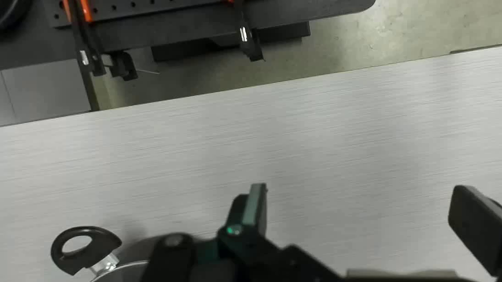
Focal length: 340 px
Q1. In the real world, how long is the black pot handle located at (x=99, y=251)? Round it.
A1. approx. 8 cm

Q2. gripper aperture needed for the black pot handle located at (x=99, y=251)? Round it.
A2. approx. 6 cm

